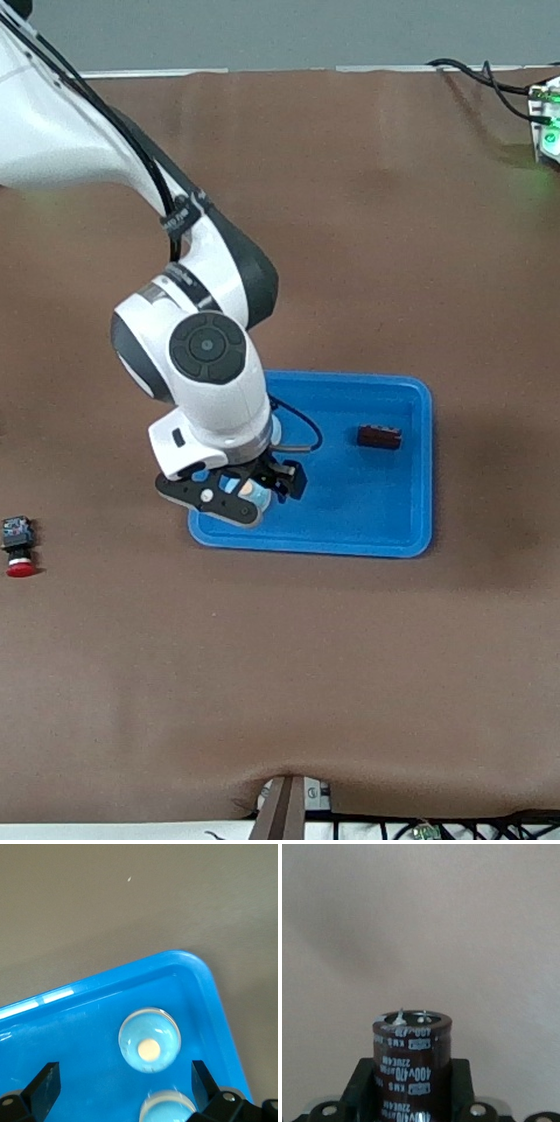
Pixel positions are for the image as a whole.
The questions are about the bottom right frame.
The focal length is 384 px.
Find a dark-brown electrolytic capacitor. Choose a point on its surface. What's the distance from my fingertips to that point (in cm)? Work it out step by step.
Where the fingertips would meet: pixel (413, 1094), depth ≈ 16.4 cm
Dark-brown electrolytic capacitor: pixel (412, 1077), depth ≈ 13.2 cm
Forward = object depth - fingertip depth = 13.2 - 16.4 = -3.2 cm
Right of the fingertips ≈ 0.2 cm
Down from the fingertips ≈ -1.8 cm
Distance = sqrt(forward^2 + right^2 + down^2) = sqrt((-3.2)^2 + 0.2^2 + (-1.8)^2) = 3.7 cm
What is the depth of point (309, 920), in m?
0.239
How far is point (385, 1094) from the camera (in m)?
0.137
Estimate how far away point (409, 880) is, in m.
0.235
